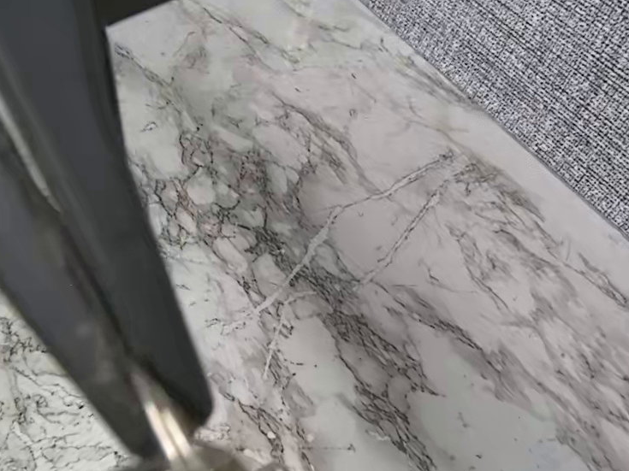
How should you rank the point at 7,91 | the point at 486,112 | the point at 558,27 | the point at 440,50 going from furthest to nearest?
1. the point at 440,50
2. the point at 486,112
3. the point at 558,27
4. the point at 7,91

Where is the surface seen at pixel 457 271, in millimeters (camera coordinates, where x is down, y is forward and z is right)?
(28, 458, 113)

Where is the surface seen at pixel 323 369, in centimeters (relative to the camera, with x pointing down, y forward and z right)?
(8.2, 36.9, 0.5)

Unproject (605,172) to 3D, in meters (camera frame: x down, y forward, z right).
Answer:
(-0.058, 0.579, 0.289)

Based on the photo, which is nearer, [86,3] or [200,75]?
[86,3]

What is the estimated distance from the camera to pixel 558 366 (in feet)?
1.369

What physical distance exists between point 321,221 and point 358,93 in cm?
18.9

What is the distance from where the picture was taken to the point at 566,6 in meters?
0.574

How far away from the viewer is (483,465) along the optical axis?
351 millimetres

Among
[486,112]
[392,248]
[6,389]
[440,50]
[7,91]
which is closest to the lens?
[7,91]

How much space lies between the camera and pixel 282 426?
13.28 inches

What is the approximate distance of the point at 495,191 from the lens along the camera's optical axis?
538 millimetres

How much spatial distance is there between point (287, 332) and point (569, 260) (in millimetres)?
268

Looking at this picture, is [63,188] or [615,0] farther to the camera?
[615,0]

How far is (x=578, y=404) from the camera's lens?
398 millimetres

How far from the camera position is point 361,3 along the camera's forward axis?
2.401 ft

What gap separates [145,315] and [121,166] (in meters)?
0.014

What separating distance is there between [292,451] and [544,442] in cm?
16.9

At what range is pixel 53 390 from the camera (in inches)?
12.63

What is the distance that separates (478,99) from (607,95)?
0.477 feet

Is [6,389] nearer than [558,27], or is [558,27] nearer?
[6,389]

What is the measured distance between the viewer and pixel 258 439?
12.97 inches

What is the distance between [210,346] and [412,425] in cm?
13.6
